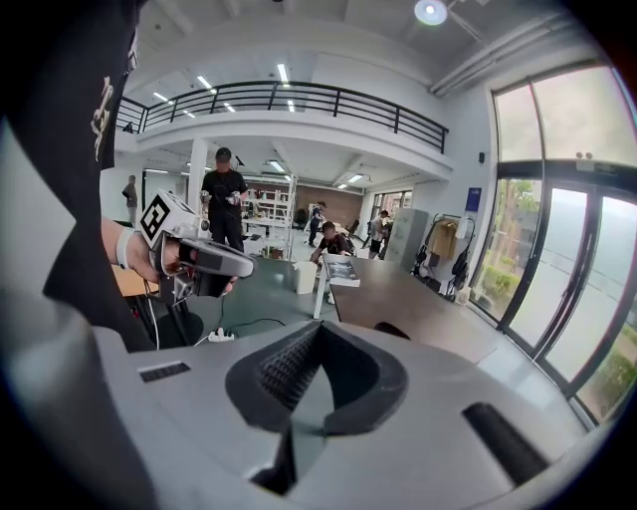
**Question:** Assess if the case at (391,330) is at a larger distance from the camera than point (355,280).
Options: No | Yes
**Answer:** No

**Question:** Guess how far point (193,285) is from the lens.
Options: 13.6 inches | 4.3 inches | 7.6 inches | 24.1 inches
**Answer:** 7.6 inches

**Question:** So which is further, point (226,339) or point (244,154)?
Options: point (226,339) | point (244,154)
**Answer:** point (244,154)

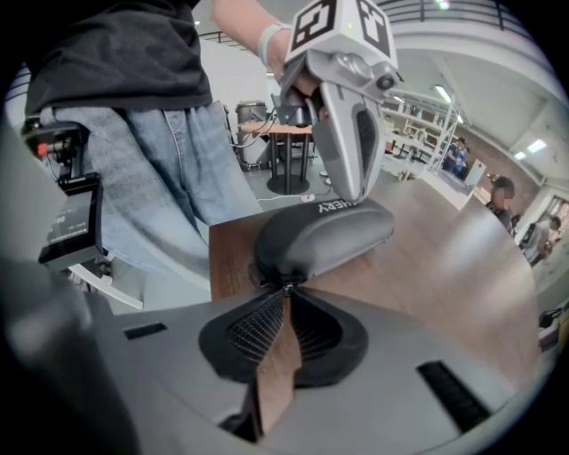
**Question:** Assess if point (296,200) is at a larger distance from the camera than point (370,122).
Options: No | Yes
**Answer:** Yes

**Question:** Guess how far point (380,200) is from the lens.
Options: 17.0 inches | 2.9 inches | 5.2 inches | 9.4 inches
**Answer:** 9.4 inches

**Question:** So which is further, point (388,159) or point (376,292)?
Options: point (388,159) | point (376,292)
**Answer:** point (388,159)

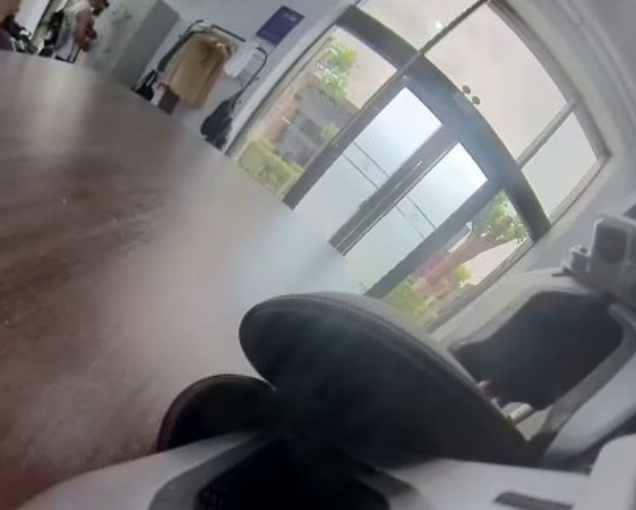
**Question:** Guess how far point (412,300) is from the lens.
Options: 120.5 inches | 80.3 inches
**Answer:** 120.5 inches

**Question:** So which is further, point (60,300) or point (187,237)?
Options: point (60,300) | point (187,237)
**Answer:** point (187,237)

